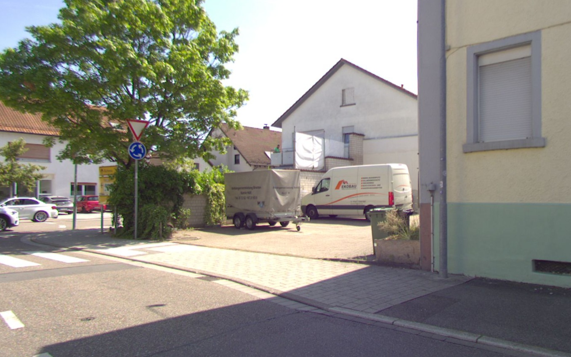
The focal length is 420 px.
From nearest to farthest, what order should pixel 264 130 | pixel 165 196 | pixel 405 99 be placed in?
pixel 165 196
pixel 405 99
pixel 264 130

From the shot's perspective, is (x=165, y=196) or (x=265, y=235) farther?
(x=165, y=196)

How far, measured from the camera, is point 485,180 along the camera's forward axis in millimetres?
6813

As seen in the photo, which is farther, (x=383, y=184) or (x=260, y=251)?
(x=383, y=184)

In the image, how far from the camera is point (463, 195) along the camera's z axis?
23.2 feet

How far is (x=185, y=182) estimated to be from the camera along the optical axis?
1756 cm

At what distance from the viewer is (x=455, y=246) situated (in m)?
7.12

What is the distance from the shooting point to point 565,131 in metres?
5.93

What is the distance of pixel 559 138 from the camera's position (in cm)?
602

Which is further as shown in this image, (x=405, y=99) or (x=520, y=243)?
(x=405, y=99)

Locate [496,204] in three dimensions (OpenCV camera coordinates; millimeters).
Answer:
(3472, 411, 6620)

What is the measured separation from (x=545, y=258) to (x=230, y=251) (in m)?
7.73

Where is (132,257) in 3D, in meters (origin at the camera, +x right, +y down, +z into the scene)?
(-3.83, 1.92, 10.95)

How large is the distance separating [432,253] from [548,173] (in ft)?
7.70

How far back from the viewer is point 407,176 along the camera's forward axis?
19.2m

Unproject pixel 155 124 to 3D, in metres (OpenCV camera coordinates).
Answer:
(-5.30, -2.14, 17.91)

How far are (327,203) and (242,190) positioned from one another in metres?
5.00

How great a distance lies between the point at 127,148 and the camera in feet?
60.9

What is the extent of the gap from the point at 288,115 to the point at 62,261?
22.6 meters

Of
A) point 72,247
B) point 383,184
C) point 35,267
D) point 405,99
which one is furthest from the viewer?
point 405,99

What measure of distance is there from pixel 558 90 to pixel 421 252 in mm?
3556

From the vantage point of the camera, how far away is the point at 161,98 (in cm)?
1860

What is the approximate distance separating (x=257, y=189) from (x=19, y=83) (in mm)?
8476
